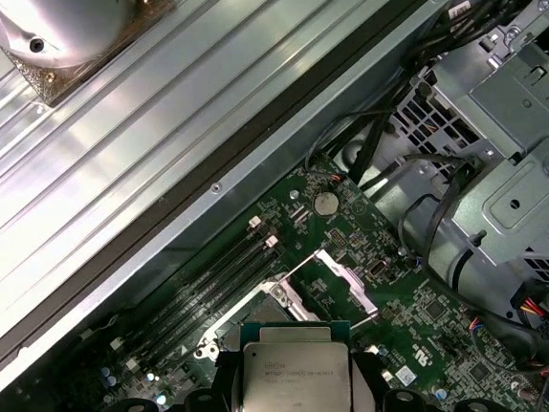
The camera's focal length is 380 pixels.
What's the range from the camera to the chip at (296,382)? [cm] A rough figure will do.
The chip at (296,382) sits about 15 cm away.
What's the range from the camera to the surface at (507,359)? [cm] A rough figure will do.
The surface at (507,359) sits about 30 cm away.
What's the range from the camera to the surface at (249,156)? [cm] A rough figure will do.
The surface at (249,156) sits about 17 cm away.
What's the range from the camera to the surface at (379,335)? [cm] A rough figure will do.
The surface at (379,335) sits about 31 cm away.
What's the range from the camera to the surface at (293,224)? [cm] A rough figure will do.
The surface at (293,224) sits about 32 cm away.
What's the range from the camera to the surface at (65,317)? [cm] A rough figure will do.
The surface at (65,317) sits about 17 cm away.
